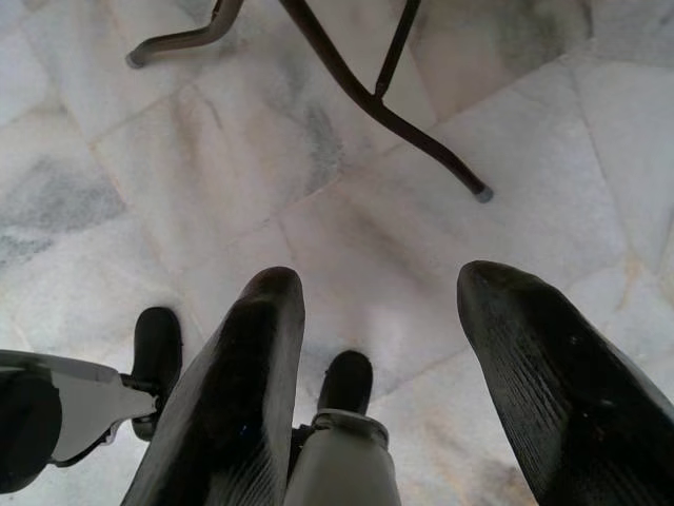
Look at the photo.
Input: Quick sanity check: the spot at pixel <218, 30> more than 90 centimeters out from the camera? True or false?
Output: False.
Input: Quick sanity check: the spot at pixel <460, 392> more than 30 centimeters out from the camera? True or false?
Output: True.
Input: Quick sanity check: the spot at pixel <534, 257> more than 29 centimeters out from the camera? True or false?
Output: True.
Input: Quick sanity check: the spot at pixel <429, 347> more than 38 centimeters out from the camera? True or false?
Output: True.
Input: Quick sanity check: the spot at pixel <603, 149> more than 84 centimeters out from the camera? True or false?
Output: False.
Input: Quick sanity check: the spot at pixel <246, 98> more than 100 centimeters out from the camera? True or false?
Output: False.
